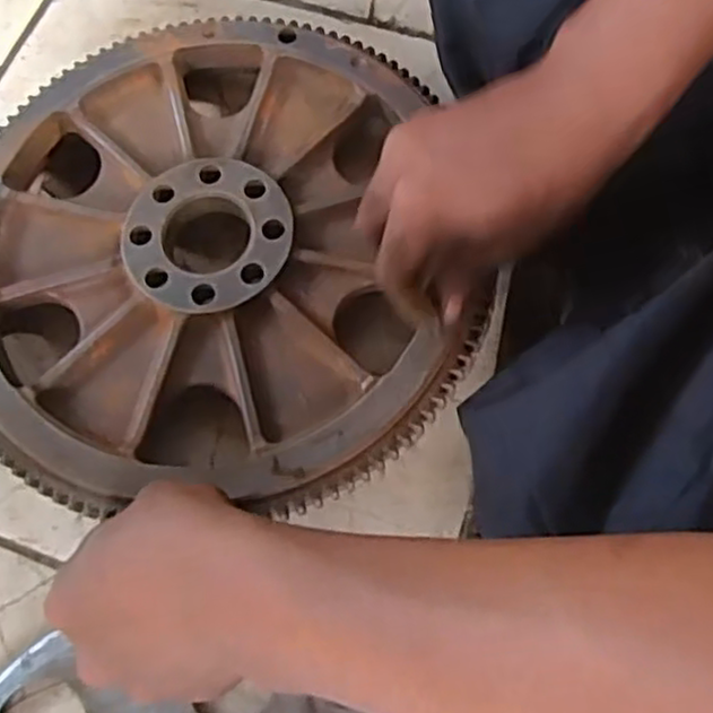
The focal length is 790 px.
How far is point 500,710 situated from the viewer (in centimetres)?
21.1

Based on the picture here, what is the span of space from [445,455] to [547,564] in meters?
0.239

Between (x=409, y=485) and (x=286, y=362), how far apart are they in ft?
0.322

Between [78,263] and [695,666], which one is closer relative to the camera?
[695,666]

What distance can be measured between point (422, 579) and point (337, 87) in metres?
0.342

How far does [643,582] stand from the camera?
0.204 meters

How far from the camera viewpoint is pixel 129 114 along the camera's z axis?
0.496 meters

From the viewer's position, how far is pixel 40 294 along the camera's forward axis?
0.453 m

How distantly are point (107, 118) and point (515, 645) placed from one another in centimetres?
41.5

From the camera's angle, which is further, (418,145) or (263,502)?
(263,502)

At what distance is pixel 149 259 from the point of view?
44.6cm

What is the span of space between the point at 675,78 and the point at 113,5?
427 millimetres

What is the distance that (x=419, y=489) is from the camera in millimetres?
449

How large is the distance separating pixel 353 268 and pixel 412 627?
254mm

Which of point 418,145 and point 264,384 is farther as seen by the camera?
point 264,384

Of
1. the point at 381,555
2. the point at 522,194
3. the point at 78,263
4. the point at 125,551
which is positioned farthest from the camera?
the point at 78,263

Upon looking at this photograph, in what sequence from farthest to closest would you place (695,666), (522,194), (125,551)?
1. (522,194)
2. (125,551)
3. (695,666)

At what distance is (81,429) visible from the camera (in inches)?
16.52

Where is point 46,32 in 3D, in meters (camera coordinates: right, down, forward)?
(-0.225, -0.236, 0.558)

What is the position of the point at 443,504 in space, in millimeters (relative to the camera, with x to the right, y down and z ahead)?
(48, 81, 444)

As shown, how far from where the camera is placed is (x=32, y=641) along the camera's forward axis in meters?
0.426

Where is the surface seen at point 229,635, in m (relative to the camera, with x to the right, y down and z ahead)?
(-0.042, 0.092, 0.272)

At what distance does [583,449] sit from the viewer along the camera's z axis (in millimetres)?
309
